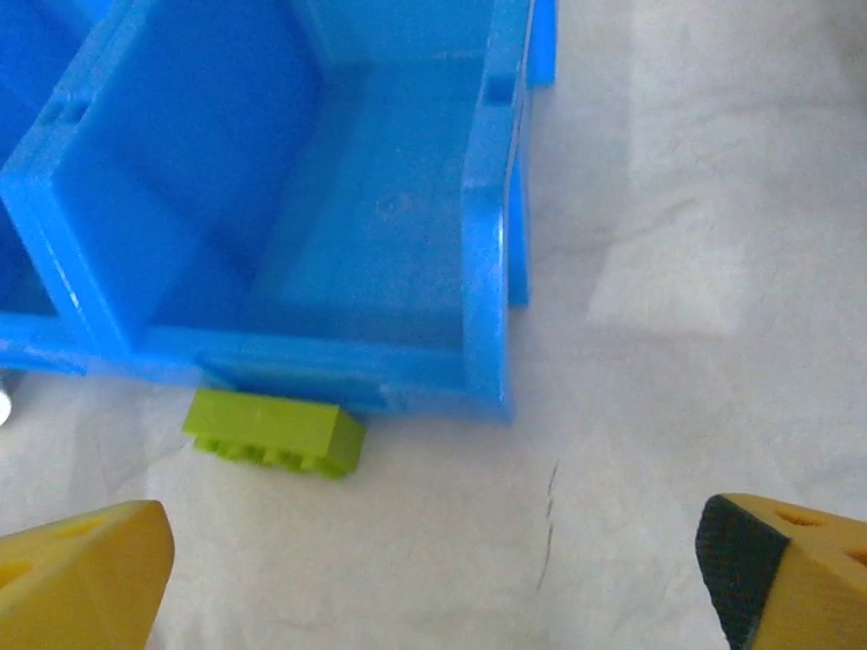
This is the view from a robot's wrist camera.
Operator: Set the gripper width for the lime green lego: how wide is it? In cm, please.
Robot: 2.5 cm.
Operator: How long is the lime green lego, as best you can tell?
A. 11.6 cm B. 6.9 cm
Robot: B.
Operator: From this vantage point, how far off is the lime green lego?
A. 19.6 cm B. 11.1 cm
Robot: A.
